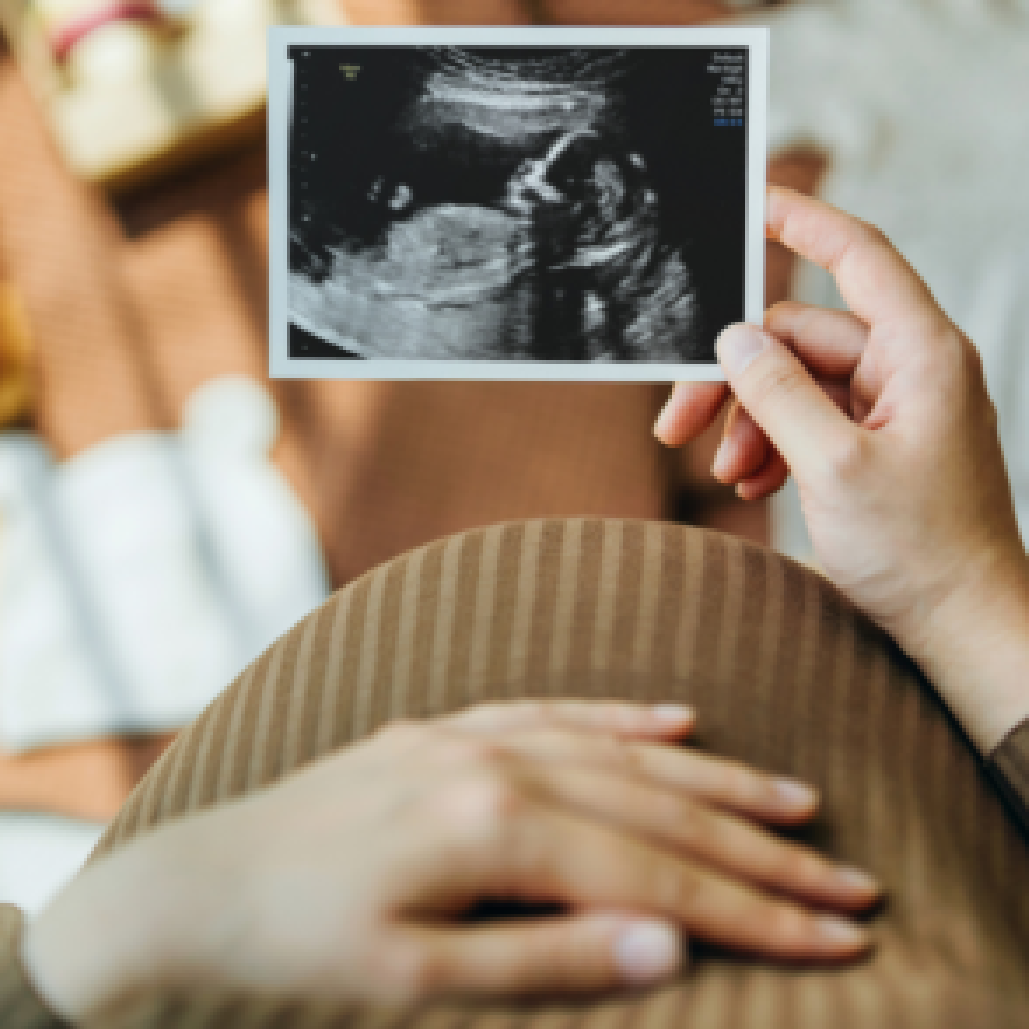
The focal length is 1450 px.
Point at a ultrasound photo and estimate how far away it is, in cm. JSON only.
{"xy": [512, 201], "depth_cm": 38.1}
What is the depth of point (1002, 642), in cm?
37.2
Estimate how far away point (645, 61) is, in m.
0.378
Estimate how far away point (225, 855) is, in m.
0.286
